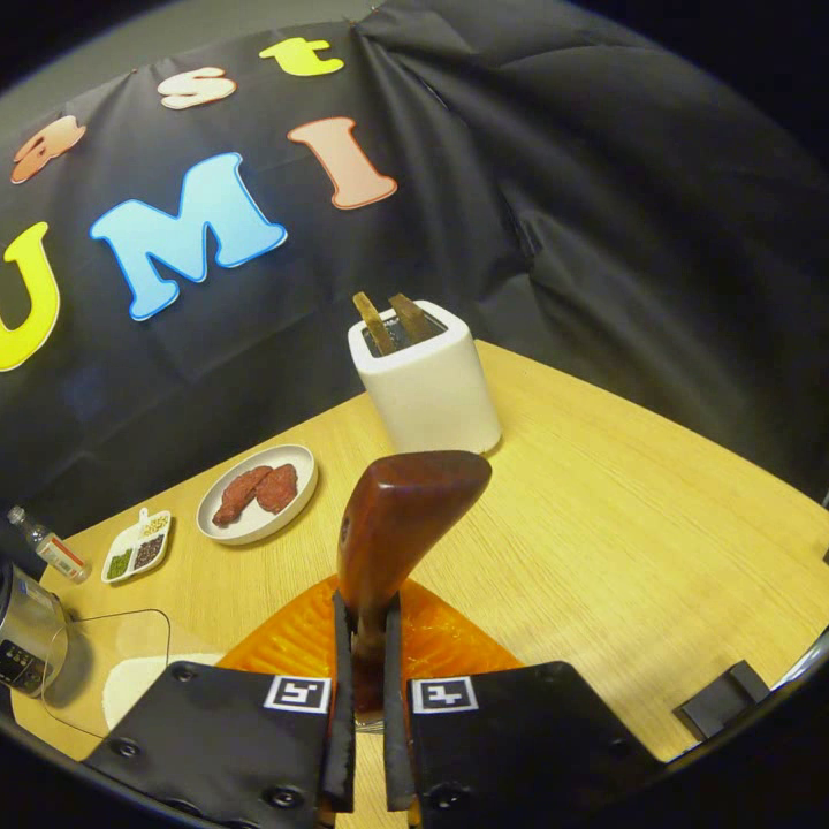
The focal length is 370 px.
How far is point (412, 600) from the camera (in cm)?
11.2
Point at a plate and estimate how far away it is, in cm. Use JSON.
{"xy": [257, 493], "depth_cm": 50.0}
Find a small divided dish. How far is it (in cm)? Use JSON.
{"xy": [136, 549], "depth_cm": 50.0}
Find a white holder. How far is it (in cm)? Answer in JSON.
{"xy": [428, 380], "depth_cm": 35.1}
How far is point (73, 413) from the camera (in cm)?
62.7
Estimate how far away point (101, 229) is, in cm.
54.1
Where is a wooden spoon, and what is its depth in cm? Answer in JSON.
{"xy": [397, 535], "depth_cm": 8.6}
